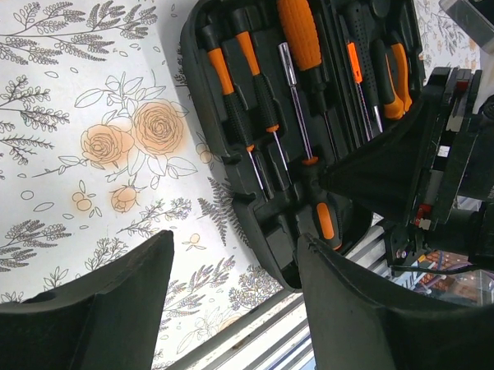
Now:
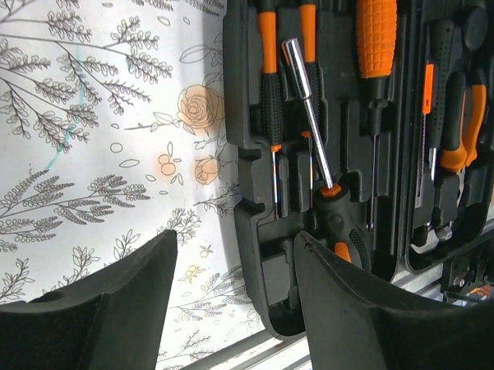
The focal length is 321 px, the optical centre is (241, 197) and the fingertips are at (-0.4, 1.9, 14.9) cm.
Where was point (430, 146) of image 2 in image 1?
[371, 106]
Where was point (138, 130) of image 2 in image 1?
[46, 175]
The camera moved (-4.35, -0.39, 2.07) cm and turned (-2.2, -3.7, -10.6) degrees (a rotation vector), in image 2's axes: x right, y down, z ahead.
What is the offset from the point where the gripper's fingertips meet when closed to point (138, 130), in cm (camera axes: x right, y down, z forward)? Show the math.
In image 1: (46, 175)
Lens distortion: small
With the camera's turn undone = (46, 175) rotated by (2.2, 3.7, 10.6) degrees = (80, 131)
Disparity in x = 80 - 138 = -58 px
Pixels from centre = 80 - 241 = -161 px
Depth = (focal length · move right - pixels from centre · move ahead) / disparity = (321 · (-4.35) - (-161) · 2.07) / (-58) = (-1396.35 - (-333.27)) / (-58) = -1063.08 / (-58) = 18.3 cm
Right of the camera = (x - centre x) · depth / focal length = (138 - 241) · 18.3 / 321 = -5.9 cm
Down from the camera = (y - centre y) · depth / focal length = (130 - 197) · 18.3 / 321 = -3.8 cm
Offset = (right, down, depth) - fingertips = (-5.9, -3.8, 18.3) - (-0.4, 1.9, 14.9) = (-5.5, -5.7, 3.4) cm
Between the fingers? no
